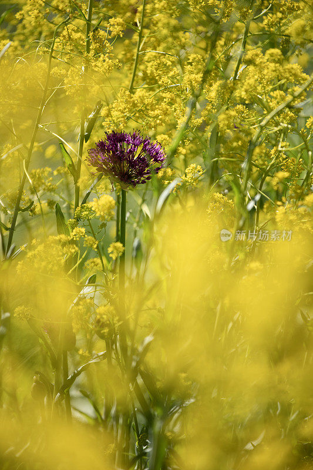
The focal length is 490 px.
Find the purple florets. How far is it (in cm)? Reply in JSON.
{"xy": [127, 157], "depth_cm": 41.5}
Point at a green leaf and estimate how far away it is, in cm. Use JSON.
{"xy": [77, 374], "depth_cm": 44.8}
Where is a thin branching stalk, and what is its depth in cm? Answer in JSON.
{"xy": [32, 141], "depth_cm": 44.0}
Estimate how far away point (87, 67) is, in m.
0.437
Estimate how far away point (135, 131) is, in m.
0.447
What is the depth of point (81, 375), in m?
0.469
